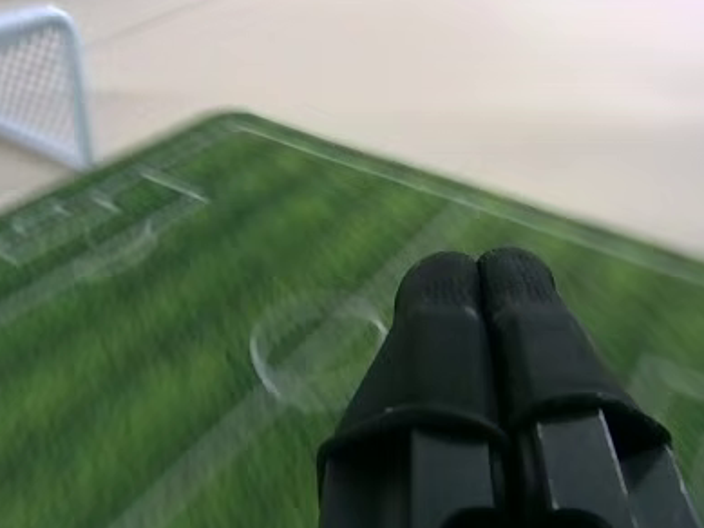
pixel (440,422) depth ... 6.3cm
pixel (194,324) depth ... 19.8cm
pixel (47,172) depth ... 27.4cm
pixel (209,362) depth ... 18.5cm
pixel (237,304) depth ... 20.5cm
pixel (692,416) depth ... 16.5cm
